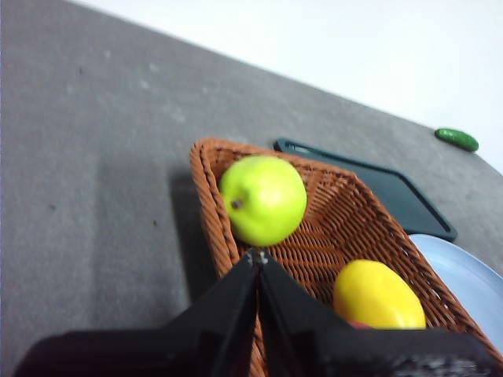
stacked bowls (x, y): not in the image
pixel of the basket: (330, 228)
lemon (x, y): (377, 295)
